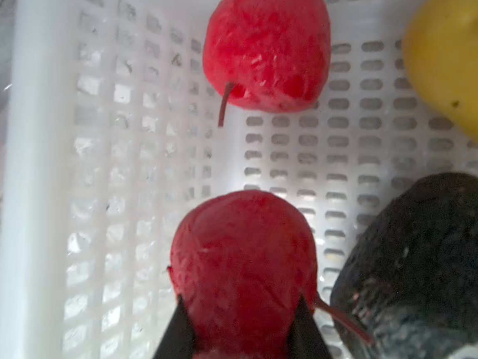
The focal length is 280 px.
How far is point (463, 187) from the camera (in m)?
0.101
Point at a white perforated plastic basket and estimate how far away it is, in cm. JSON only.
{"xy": [38, 116], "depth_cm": 8.9}
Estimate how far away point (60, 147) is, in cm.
9.3
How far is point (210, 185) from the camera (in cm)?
15.9
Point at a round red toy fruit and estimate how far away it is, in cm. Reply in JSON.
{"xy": [241, 254], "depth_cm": 7.7}
